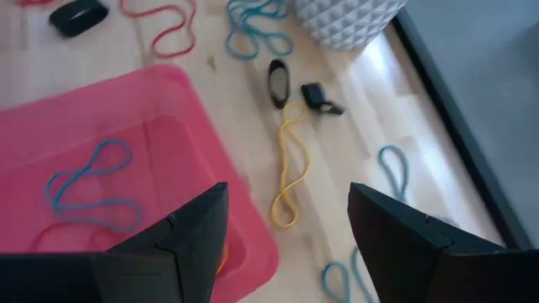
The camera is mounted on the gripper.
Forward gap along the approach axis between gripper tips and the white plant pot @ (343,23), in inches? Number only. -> 10.1
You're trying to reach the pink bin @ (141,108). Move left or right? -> left
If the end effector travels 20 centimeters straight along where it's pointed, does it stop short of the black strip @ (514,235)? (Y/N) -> N
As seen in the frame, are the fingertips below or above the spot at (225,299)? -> above
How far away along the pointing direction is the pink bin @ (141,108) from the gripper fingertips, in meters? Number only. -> 0.168
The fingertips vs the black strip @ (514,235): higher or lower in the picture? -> higher
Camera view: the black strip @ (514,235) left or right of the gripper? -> right
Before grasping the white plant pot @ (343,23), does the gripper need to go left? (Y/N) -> N
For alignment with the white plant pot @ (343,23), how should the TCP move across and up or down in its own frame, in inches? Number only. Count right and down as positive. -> (3.0, -3.3)
